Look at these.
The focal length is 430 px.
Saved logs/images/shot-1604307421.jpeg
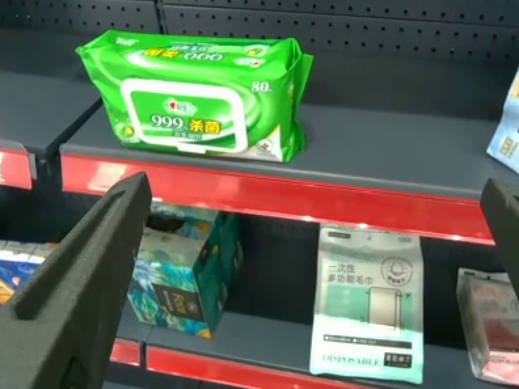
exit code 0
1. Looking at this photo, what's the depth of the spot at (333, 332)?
approx. 26.1 inches
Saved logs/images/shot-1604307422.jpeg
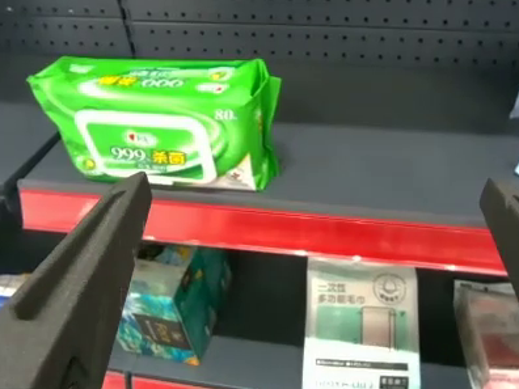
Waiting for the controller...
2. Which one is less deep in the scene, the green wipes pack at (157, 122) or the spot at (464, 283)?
the green wipes pack at (157, 122)
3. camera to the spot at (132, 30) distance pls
approx. 25.1 inches
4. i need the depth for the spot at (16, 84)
approx. 24.1 inches
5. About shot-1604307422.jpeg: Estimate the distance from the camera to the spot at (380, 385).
approx. 24.1 inches
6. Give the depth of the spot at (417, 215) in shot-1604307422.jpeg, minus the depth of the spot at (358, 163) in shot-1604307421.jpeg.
-2.5 inches
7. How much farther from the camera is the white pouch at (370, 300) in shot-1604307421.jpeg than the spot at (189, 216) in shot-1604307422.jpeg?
10.9 inches
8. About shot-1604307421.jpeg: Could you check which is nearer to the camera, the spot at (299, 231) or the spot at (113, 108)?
the spot at (113, 108)
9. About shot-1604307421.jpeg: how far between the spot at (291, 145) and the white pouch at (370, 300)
approx. 14.1 inches
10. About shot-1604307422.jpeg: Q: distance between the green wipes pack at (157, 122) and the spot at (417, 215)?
approx. 9.0 inches
